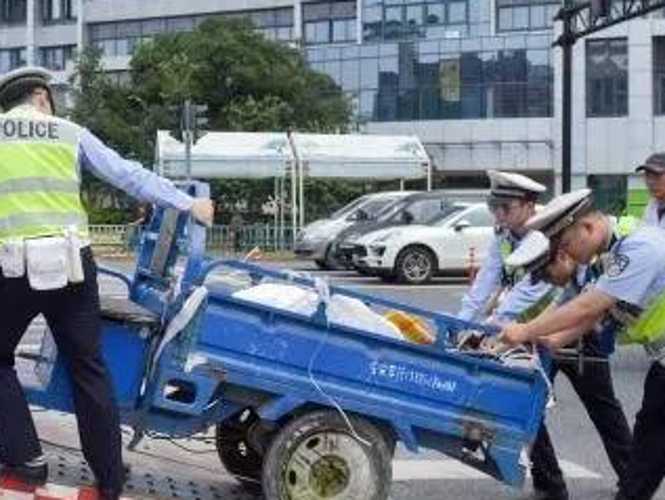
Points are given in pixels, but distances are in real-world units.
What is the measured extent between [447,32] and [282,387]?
168 feet

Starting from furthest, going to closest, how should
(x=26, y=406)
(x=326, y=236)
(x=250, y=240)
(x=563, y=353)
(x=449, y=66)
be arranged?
(x=449, y=66) → (x=250, y=240) → (x=326, y=236) → (x=563, y=353) → (x=26, y=406)

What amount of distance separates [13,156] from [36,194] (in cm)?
18

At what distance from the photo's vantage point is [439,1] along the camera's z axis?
56169 millimetres

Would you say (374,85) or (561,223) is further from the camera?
(374,85)

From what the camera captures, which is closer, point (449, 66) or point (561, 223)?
point (561, 223)

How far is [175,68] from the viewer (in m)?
42.8

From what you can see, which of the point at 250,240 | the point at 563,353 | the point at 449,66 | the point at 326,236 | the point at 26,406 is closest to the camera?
the point at 26,406

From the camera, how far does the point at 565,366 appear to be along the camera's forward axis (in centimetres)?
716

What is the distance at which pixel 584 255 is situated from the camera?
5664 mm

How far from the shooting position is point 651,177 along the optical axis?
8.17 meters

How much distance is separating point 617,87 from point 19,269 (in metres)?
49.6

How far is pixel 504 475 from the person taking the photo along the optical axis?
19.7ft

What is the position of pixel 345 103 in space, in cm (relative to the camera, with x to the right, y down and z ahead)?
(42, -518, 4746)

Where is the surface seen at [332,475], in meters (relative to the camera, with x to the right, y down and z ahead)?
(0.00, 0.97, 5.78)

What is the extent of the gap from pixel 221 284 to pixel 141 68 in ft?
130

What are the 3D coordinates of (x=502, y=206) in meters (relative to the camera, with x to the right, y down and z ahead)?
(0.91, -0.23, 7.31)

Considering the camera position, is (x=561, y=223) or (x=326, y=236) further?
(x=326, y=236)

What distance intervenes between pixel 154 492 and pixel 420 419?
1.20m

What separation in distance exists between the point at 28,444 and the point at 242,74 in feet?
130

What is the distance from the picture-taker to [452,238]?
22644mm

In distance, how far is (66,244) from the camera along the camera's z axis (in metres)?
5.09

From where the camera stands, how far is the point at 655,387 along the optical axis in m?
5.98
